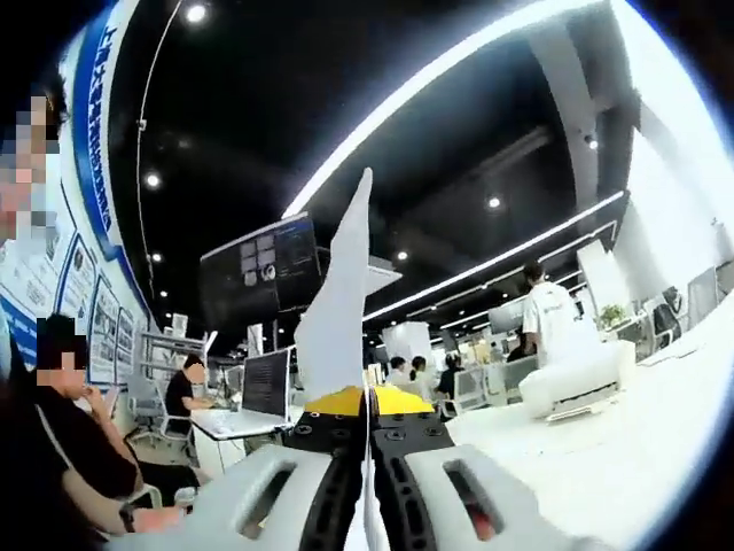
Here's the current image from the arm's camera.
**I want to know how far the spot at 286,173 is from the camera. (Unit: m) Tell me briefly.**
Depth: 2.21 m.

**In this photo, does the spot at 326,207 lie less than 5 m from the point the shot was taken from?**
yes

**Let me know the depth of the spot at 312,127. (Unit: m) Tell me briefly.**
1.82 m.

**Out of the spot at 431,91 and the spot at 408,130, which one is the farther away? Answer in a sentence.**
The spot at 408,130 is more distant.

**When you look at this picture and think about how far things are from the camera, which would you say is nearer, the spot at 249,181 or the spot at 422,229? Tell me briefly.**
the spot at 249,181

